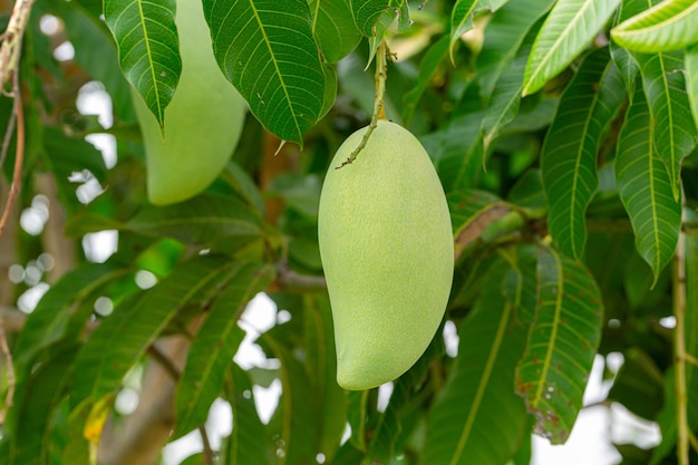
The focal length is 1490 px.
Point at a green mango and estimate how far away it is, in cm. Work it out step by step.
Pixel: (385, 254)
Edge pixels: (380, 384), (385, 120)
Apparent span = sqrt((385 - 380)**2 + (384 - 120)**2) = 264 px
Actual span ~ 13.7 cm
Depth = focal length * actual span / apparent span = 1490 * 13.7 / 264 = 77.3 cm
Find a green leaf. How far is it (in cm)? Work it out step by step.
Pixel: (579, 148)
Edge pixels: (559, 249), (599, 50)
Apparent span = sqrt((599 - 559)**2 + (249 - 50)**2) = 203 px
Actual span ~ 13.1 cm
Depth = focal length * actual span / apparent span = 1490 * 13.1 / 203 = 96.2 cm
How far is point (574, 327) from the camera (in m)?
1.019
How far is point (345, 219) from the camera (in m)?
0.777
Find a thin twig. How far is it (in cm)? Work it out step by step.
Pixel: (377, 100)
Edge pixels: (349, 164), (384, 39)
Apparent span = sqrt((384 - 349)**2 + (164 - 39)**2) = 130 px
Actual span ~ 7.1 cm
Depth = focal length * actual span / apparent span = 1490 * 7.1 / 130 = 81.4 cm
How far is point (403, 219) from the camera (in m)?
0.771
